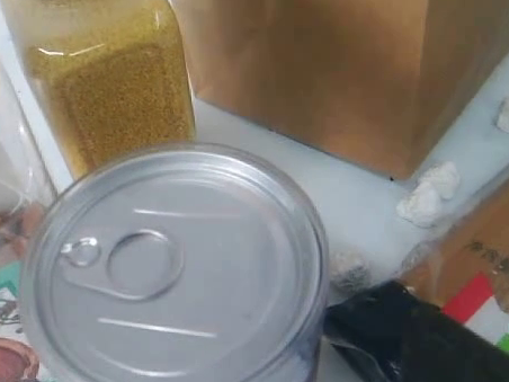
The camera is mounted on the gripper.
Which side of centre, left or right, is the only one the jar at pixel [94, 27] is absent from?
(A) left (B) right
B

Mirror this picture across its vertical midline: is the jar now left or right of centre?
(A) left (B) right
B

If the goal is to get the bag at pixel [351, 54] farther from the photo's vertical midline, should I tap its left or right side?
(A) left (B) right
A

